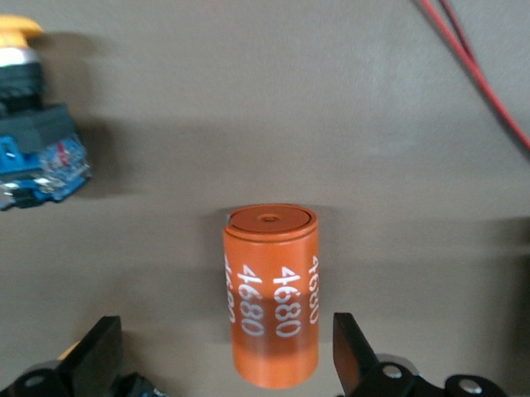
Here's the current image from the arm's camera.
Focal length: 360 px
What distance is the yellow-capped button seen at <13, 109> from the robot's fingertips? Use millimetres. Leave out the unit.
133
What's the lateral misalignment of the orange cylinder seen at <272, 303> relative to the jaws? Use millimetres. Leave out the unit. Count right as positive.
19
